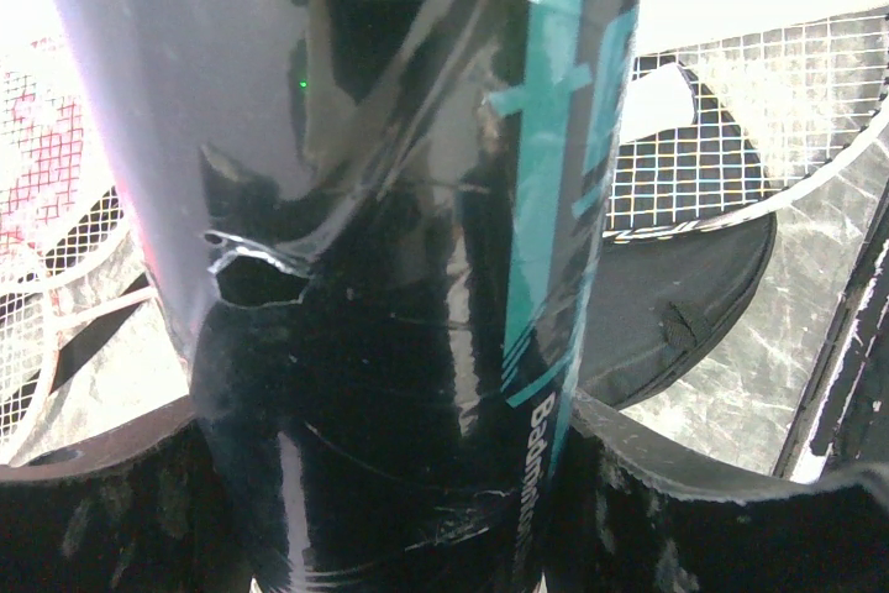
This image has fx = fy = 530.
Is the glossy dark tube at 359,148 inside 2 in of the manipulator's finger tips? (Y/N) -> N.
